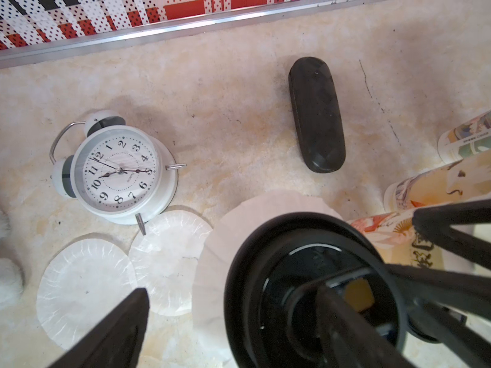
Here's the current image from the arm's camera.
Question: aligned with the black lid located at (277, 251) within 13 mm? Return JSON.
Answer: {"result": false}

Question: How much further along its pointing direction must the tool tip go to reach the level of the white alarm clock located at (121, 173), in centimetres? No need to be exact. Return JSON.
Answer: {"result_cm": 16}

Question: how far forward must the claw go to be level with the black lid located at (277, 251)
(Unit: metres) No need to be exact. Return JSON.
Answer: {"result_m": 0.01}

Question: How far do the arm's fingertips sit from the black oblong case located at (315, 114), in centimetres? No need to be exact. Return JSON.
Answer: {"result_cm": 26}

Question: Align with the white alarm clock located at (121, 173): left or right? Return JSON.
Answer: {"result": "left"}

